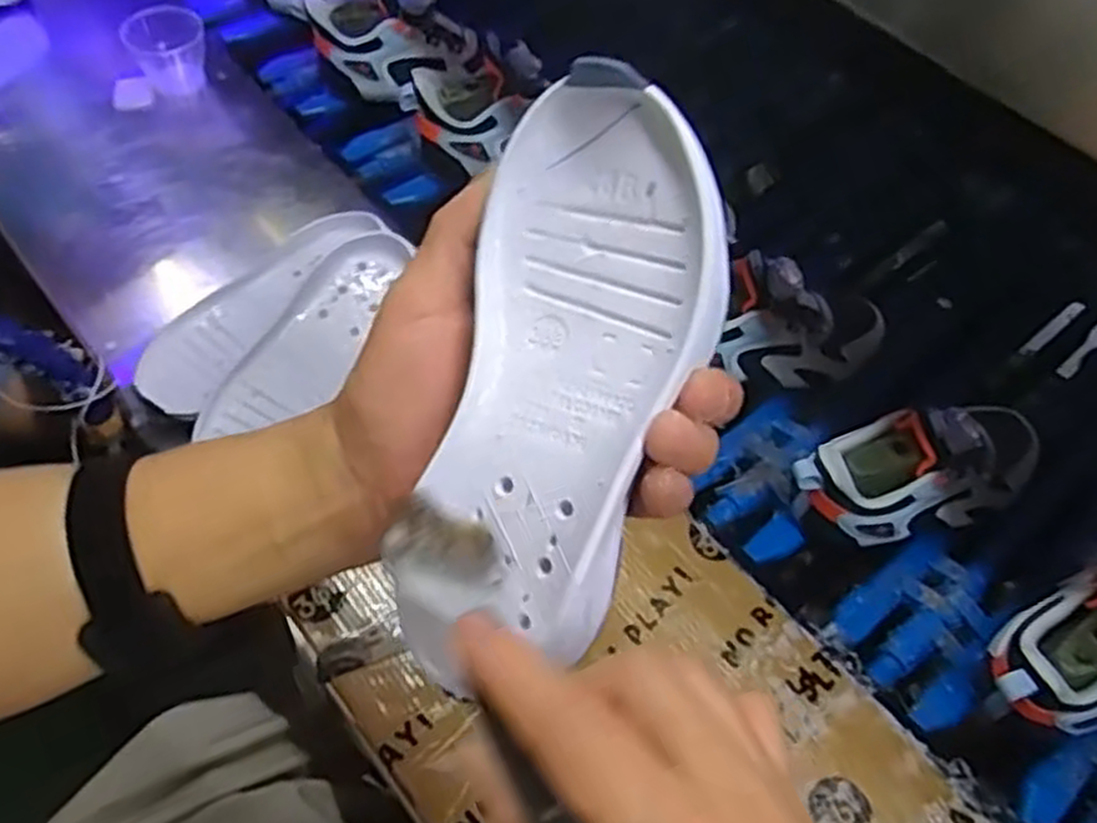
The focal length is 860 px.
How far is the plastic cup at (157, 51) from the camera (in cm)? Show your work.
Endpoints: (165, 4), (164, 95)
True size ≈ 8.0 cm
Apparent size = sqrt((165 - 164)^2 + (95 - 4)^2) = 91 px
Depth = focal length * true size / apparent size = 860 * 8.0 / 91 = 75.6 cm
